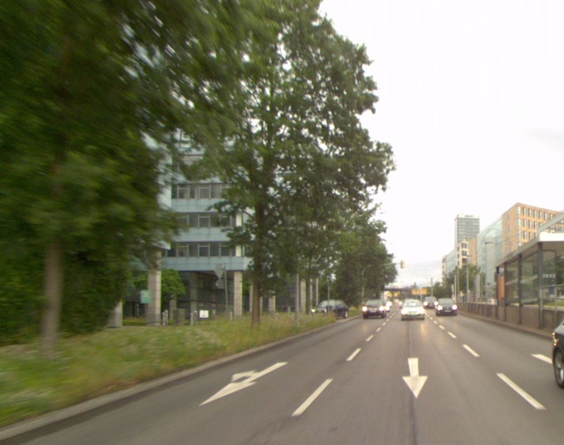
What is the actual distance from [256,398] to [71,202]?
15.3ft

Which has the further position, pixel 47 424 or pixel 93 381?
pixel 93 381

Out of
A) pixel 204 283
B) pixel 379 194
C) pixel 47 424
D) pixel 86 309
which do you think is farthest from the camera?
pixel 204 283

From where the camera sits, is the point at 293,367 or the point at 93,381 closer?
the point at 93,381

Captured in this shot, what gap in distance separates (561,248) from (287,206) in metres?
11.6

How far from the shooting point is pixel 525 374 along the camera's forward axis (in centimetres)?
885

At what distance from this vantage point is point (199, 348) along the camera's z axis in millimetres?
12472

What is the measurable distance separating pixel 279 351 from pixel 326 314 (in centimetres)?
1572

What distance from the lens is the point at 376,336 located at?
66.5 ft

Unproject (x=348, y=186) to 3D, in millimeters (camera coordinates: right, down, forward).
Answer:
(2996, -1529, 21512)

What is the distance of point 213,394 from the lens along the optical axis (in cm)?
933

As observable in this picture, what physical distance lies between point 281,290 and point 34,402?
45.2 ft

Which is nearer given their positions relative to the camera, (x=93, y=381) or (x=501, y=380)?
(x=501, y=380)

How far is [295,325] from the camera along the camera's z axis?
23.3m

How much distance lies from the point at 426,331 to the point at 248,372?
44.9ft

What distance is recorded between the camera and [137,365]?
37.0 ft

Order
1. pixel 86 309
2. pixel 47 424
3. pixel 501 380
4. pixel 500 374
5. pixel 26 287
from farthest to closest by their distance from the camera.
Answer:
pixel 86 309 → pixel 26 287 → pixel 500 374 → pixel 501 380 → pixel 47 424

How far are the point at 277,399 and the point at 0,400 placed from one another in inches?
150

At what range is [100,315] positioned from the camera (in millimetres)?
22315

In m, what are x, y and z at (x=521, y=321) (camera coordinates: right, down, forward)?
(11.34, 4.58, 21.04)

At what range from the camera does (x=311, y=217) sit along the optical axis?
768 inches

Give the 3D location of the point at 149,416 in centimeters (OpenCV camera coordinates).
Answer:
(-192, 296, 779)

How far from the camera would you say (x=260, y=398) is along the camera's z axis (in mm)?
8517
